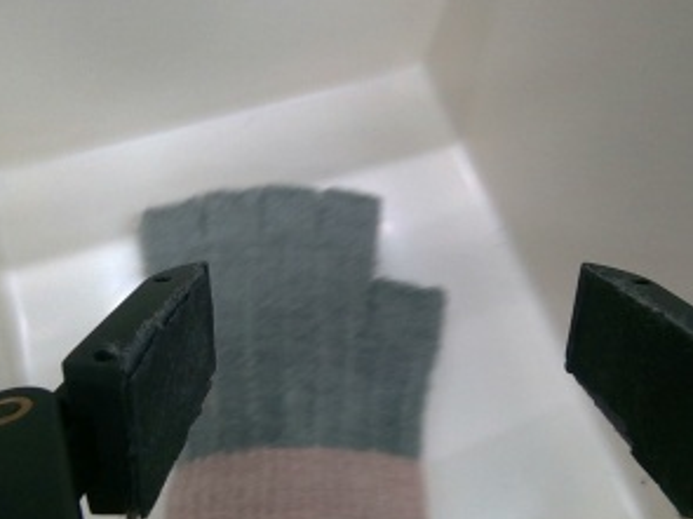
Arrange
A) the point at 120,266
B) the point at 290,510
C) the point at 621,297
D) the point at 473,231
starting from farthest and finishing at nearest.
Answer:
the point at 473,231 → the point at 120,266 → the point at 290,510 → the point at 621,297

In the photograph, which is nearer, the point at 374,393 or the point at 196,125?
the point at 374,393

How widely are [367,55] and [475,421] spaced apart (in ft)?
0.55

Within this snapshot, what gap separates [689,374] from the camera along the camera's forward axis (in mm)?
68

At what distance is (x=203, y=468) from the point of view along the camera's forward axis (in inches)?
7.49

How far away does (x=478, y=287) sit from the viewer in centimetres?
22.3

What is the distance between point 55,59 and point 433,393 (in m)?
0.20

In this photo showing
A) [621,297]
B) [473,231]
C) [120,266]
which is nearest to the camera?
[621,297]

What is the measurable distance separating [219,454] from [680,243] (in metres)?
0.18

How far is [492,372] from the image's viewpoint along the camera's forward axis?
21.2 centimetres

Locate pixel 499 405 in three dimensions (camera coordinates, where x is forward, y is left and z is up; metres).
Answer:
(0.208, -0.063, -0.060)

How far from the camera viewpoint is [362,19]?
218 millimetres

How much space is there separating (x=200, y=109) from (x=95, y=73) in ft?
0.15

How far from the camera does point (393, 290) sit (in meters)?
0.22

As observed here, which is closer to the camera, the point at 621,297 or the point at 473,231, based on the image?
the point at 621,297

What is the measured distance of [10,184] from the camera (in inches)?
8.53

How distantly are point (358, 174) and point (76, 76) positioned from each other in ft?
0.40

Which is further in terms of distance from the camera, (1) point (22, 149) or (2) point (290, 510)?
(1) point (22, 149)

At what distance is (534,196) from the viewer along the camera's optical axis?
0.22m

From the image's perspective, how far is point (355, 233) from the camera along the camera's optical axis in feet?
0.73

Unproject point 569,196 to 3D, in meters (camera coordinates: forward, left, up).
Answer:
(0.199, -0.088, 0.025)

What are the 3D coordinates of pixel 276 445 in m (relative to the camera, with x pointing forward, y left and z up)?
(0.196, 0.027, -0.072)

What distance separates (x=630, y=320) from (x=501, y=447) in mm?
141
